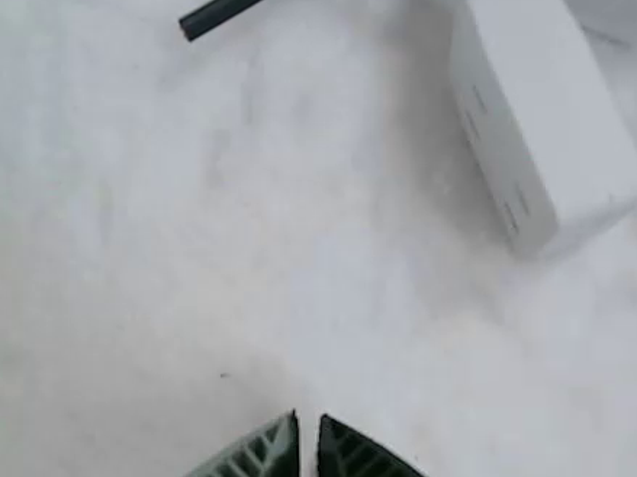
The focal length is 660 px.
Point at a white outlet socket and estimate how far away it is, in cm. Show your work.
Position in the image: (544, 110)
Endpoints: (467, 136), (601, 74)
Span in pixels = √((601 − 467)² + (136 − 74)²) = 148 px
Real span ≈ 3.1 cm
Depth = focal length × real span ÷ span in pixels = 660 × 3.1 ÷ 148 = 13.8 cm
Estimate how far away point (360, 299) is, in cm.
15.6
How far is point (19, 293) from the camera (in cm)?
15.7
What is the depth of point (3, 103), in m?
0.158
